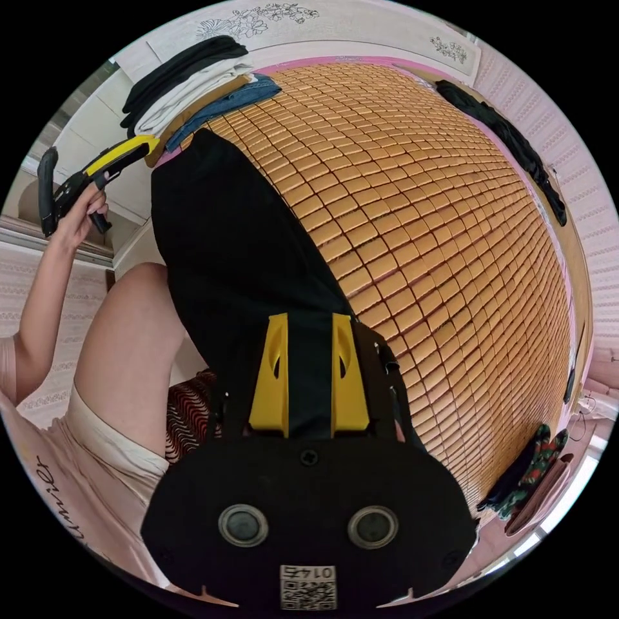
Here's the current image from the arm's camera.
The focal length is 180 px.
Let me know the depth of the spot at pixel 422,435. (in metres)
0.215 metres

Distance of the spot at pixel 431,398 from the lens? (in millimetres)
217 millimetres

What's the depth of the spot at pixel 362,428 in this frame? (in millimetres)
58 millimetres

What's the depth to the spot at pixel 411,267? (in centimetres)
22.0 centimetres

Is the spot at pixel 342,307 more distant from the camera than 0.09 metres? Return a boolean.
true

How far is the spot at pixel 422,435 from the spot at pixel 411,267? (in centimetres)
25.6 centimetres

